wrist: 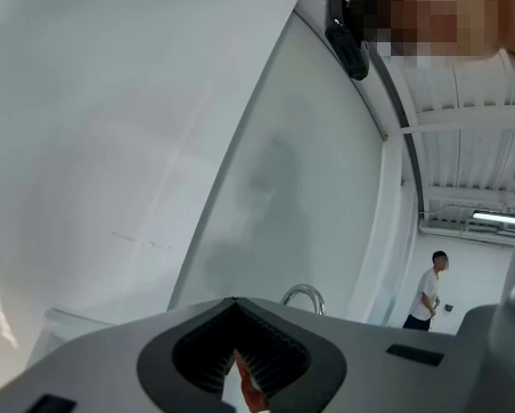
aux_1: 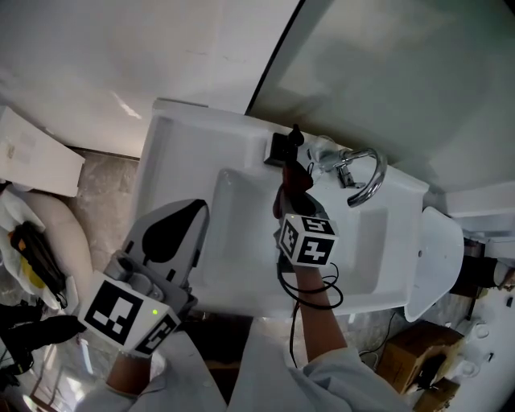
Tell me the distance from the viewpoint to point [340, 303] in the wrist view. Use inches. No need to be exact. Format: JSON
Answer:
{"result_in": 46}
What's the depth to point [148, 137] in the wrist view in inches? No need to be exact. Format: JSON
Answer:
{"result_in": 11}
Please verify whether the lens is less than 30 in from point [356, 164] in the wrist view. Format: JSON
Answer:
{"result": false}
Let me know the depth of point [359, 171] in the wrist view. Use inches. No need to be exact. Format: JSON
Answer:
{"result_in": 47}
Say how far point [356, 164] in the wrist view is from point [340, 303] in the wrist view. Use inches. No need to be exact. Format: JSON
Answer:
{"result_in": 40}
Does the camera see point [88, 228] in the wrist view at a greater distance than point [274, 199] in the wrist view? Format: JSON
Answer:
{"result": false}
